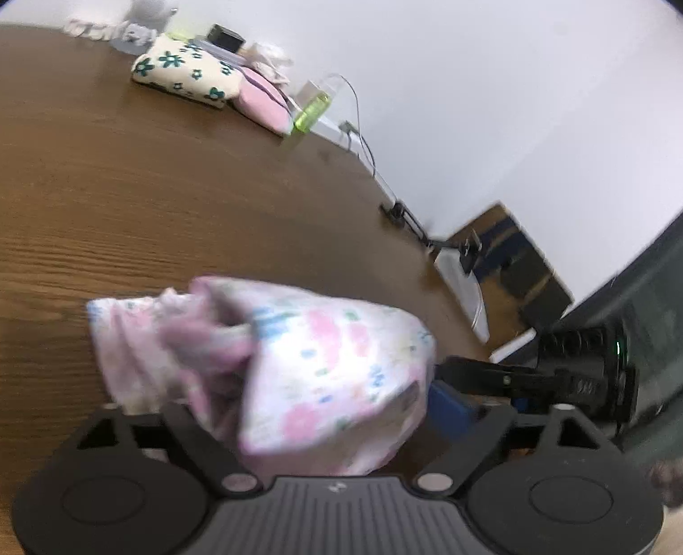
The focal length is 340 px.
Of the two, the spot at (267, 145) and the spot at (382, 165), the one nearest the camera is the spot at (267, 145).
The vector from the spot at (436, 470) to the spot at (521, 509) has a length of 21 millimeters.
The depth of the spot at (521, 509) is 44 millimeters.
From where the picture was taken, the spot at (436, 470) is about 60 millimeters away.
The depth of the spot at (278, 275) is 273 millimeters.
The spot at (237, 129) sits 416 millimeters from the camera.
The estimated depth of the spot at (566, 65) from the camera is 791 millimeters.
